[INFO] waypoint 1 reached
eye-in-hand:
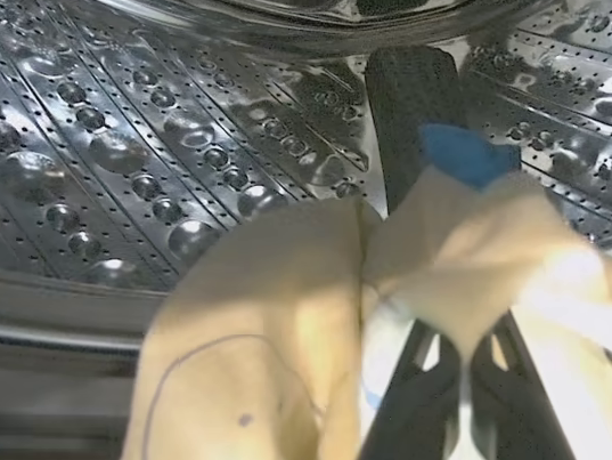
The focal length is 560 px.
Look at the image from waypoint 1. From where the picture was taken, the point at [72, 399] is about 16.2 cm away.
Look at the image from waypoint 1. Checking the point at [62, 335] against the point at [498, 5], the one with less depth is the point at [62, 335].
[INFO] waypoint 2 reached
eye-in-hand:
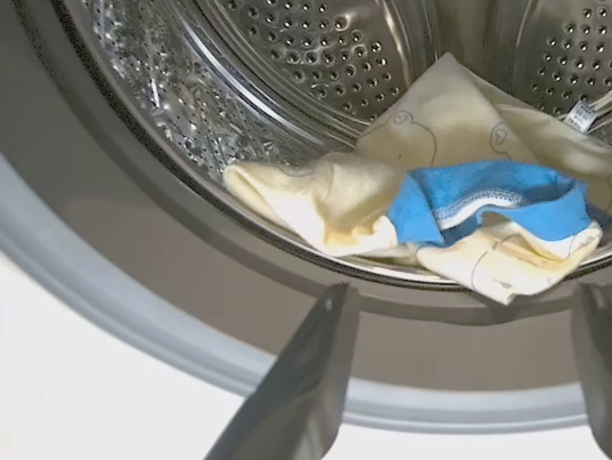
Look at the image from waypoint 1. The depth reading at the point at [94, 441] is 15.7 cm.
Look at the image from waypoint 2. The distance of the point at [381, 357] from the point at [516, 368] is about 5.5 cm.
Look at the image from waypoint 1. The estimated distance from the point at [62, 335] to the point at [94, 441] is 3.0 cm.
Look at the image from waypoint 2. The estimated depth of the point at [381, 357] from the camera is 23.1 cm.
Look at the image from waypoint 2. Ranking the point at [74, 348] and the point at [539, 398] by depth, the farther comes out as the point at [74, 348].
